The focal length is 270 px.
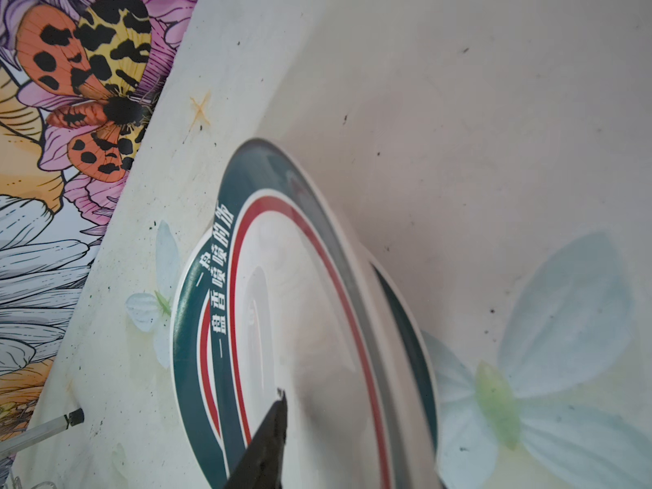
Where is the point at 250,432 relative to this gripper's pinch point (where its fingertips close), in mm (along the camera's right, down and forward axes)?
(-45, 48, 65)

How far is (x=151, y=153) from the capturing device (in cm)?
23.8

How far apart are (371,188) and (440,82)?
0.164 feet

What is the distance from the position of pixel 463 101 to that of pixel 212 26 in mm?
179

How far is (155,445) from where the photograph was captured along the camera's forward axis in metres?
0.243

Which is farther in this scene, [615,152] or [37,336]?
[37,336]

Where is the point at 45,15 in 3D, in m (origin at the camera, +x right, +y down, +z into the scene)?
(-0.181, -0.139, 0.189)

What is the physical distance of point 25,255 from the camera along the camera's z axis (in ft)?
0.934

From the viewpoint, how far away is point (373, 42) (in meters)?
0.136

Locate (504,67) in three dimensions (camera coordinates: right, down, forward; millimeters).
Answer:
(69, -64, 108)

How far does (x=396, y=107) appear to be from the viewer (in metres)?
0.129

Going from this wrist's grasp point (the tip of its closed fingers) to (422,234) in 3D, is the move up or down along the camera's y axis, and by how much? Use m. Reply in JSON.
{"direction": "up", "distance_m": 0.059}

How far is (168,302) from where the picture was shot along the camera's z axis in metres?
0.228

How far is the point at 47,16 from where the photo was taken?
19.0 centimetres

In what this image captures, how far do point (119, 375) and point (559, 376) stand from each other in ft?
1.165

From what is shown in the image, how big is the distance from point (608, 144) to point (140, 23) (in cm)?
29.6

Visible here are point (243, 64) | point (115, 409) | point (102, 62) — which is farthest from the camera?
point (115, 409)

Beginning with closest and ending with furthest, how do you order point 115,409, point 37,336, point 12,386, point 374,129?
point 374,129, point 115,409, point 37,336, point 12,386

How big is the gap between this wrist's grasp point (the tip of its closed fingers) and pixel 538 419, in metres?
0.082

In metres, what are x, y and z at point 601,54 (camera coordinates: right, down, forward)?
(0.092, -0.060, 0.094)

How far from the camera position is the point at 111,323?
283 millimetres

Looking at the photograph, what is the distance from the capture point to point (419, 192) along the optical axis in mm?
124

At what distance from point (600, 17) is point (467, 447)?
0.157 metres

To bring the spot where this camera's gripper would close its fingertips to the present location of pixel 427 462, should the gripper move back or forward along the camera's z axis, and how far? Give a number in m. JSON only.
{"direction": "back", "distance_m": 0.030}

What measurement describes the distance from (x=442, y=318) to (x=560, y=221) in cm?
5.5

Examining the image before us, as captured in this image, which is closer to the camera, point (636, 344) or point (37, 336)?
point (636, 344)

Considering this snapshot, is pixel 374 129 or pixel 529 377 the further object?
pixel 374 129
